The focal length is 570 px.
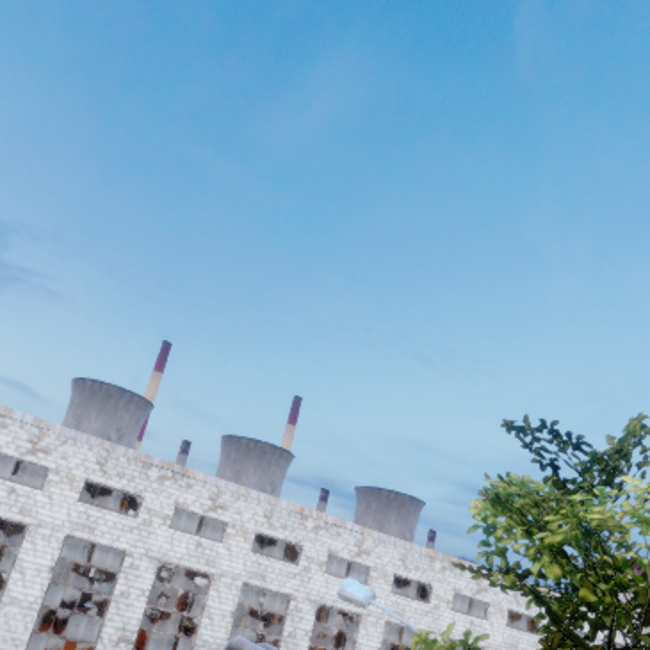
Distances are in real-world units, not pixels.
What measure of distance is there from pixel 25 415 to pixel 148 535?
786 centimetres

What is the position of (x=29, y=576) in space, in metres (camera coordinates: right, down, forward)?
(-12.63, 10.84, 21.73)

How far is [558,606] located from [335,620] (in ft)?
234

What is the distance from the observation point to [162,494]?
25.8 meters

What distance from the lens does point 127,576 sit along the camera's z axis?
23887 millimetres

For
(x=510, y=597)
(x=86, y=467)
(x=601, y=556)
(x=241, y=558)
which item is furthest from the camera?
(x=510, y=597)

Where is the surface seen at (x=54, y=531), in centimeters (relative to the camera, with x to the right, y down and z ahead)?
(-1192, 921, 2273)

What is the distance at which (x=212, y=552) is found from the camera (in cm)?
2635

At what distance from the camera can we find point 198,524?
4368 centimetres

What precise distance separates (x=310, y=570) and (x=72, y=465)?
1351cm

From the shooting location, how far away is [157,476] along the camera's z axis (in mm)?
25879

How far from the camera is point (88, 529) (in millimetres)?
23513

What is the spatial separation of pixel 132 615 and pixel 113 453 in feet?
24.2

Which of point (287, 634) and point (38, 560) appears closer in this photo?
point (38, 560)

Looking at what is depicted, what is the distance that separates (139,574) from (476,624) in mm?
20885

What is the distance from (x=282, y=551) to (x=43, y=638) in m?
26.1

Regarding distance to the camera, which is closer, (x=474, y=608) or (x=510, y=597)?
(x=510, y=597)

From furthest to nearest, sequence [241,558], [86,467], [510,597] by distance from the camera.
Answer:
[510,597], [241,558], [86,467]

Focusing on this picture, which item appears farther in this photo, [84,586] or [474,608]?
[474,608]

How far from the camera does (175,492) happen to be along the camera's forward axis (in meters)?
26.1

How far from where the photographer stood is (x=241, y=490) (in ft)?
91.0

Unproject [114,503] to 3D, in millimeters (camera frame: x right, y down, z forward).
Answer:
(-10661, 9153, 26656)

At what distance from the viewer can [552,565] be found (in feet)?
19.6
